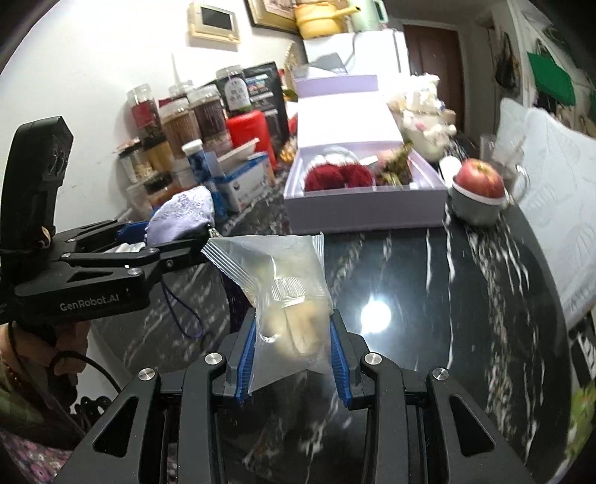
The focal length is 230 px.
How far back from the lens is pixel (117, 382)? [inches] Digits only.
7.0
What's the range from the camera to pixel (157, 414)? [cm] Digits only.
5.1
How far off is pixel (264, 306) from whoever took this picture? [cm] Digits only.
10.7
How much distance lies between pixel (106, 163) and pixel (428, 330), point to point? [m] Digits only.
0.604
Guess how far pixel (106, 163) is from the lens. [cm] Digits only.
33.6
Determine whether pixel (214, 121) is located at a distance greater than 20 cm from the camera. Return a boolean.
True
